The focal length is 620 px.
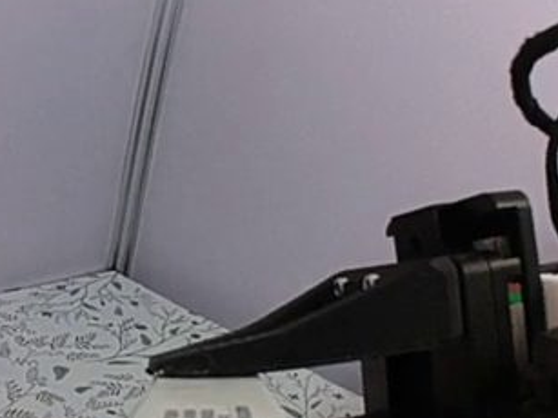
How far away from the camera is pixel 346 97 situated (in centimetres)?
81.4

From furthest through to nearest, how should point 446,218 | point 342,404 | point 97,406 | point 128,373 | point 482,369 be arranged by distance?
point 342,404 → point 128,373 → point 97,406 → point 446,218 → point 482,369

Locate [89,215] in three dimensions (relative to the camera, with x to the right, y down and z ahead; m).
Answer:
(-0.294, 0.011, 0.937)

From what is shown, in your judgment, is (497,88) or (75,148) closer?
(497,88)

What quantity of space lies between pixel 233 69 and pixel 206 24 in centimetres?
8.9

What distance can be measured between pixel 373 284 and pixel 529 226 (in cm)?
4.7

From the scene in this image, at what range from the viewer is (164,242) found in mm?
986

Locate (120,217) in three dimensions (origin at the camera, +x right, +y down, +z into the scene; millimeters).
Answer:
(-260, 14, 1000)

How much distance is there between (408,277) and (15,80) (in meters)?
0.717

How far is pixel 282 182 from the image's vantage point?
872 mm

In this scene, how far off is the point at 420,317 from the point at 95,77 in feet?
2.634

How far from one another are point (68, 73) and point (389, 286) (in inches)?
29.98

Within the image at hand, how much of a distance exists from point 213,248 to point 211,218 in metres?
0.045

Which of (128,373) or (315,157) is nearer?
(128,373)

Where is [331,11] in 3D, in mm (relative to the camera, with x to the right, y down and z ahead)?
(75, -266, 811)

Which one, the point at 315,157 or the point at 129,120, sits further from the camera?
the point at 129,120

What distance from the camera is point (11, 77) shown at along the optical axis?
0.729 meters

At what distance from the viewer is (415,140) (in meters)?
0.774

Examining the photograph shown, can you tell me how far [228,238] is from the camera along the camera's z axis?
3.035ft

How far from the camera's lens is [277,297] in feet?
2.922

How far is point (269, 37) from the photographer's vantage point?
0.862 m

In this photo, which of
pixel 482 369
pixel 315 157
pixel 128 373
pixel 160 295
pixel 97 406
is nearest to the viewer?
pixel 482 369

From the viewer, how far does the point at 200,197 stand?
0.944 meters
